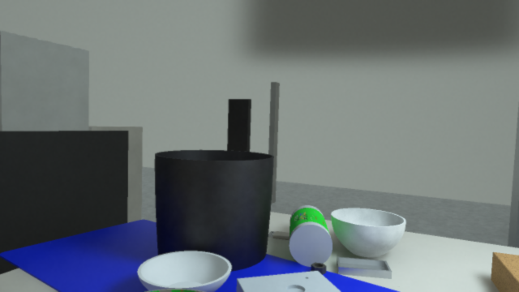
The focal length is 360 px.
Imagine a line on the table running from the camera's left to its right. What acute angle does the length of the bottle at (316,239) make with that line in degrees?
85
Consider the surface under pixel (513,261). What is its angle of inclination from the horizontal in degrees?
0
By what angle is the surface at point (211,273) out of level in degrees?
43
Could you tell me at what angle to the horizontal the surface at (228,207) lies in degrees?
88
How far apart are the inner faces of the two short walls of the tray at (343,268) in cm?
6.8
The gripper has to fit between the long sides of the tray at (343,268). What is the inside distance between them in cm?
3.5
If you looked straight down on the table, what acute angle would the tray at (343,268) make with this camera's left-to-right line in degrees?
8
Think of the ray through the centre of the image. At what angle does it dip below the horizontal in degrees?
4
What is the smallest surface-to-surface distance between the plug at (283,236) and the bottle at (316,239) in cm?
1.0
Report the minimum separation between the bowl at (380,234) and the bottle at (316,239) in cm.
0.9
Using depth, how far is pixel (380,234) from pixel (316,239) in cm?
10.5
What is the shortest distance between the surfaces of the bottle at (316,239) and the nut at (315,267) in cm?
0.8
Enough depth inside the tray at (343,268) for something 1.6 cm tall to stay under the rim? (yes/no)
No.
